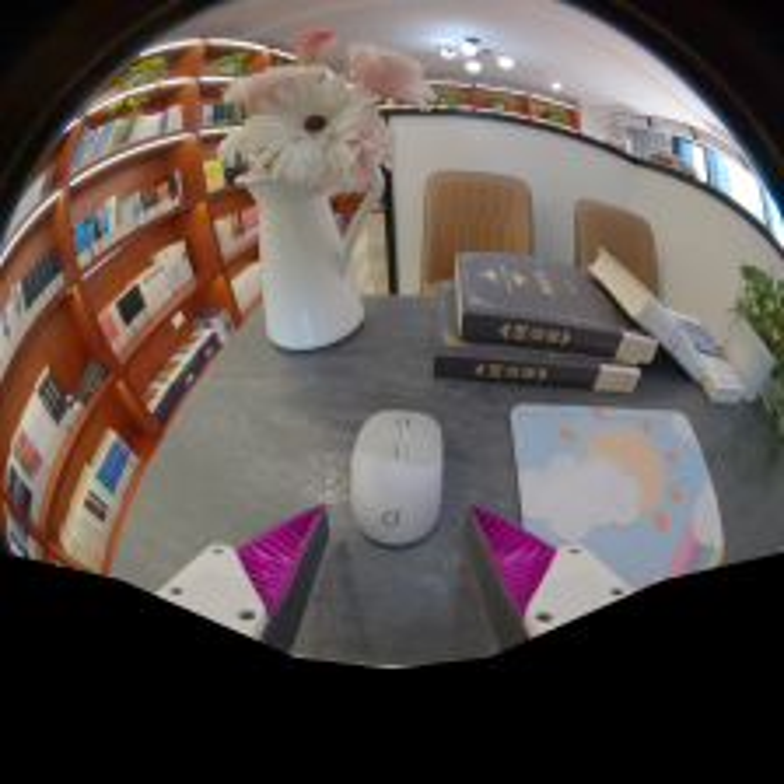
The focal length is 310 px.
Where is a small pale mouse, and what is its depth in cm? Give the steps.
Location: (397, 456)
Edge pixels: (351, 477), (439, 477)
Span in pixels = 439 − 351 = 88 px
Physical span ≈ 5.7 cm
Depth = focal length × physical span / span in pixels = 310 × 5.7 / 88 = 20.1 cm
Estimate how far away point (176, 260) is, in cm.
119.3
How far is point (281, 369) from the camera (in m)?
0.327
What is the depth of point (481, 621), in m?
0.144
